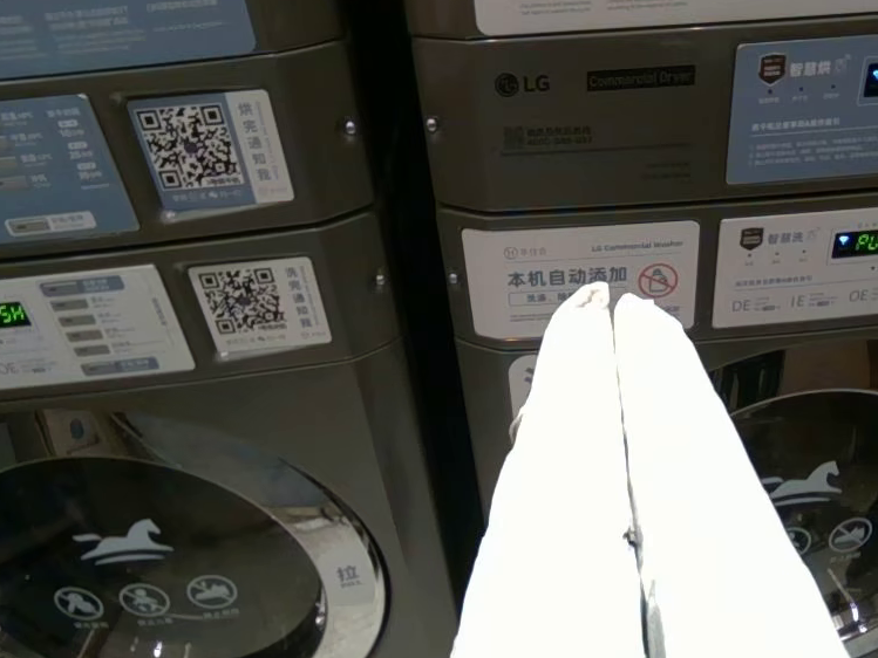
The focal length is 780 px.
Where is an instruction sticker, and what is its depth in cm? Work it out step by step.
Position in the image: (532, 267)
Edge pixels: (469, 284), (697, 276)
Apparent span = sqrt((697 - 469)**2 + (284 - 276)**2) = 228 px
Physical span ~ 19.0 cm
Depth = focal length * physical span / apparent span = 780 * 19.0 / 228 = 65.0 cm
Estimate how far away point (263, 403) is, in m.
0.706
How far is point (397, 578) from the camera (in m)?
0.885
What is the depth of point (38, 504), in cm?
77.8
